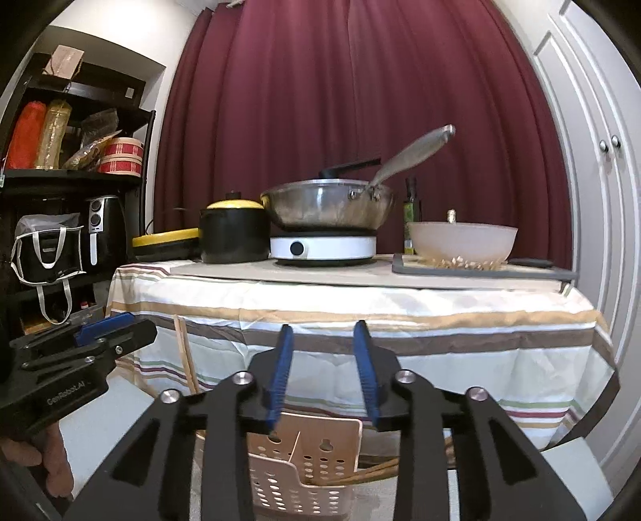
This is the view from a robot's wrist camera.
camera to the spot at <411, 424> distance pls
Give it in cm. About 6.1 centimetres
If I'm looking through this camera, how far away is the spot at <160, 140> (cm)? About 91.3 centimetres
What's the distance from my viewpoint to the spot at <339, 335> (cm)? About 34.4 centimetres
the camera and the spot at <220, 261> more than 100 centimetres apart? No
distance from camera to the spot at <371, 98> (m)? About 0.743 metres
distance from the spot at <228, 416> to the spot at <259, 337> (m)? About 0.337 metres
